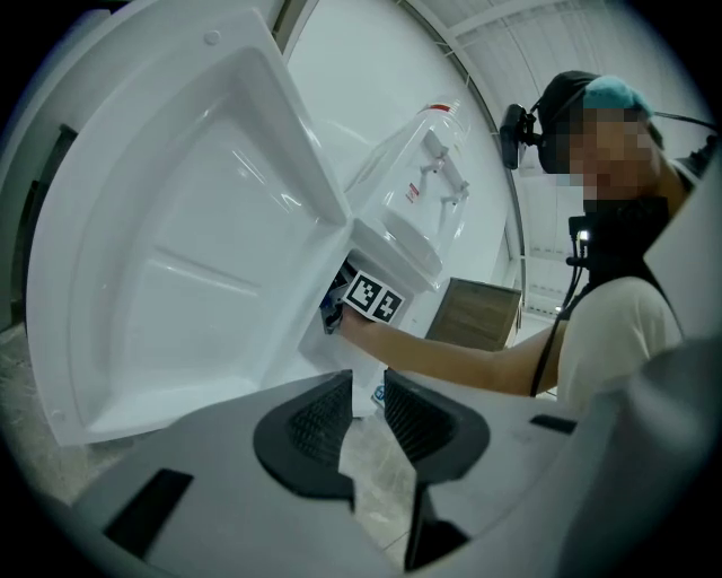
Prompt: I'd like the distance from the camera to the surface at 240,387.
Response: ~20.8 cm.

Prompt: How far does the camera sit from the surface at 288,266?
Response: ~23.7 cm.

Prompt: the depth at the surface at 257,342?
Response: ~22.8 cm.

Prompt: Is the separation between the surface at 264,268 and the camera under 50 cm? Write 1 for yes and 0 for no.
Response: 1

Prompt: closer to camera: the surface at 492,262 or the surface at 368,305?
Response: The surface at 368,305.

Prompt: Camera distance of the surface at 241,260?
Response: ~16.9 cm.

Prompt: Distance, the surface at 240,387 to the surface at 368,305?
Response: ~24.6 cm.

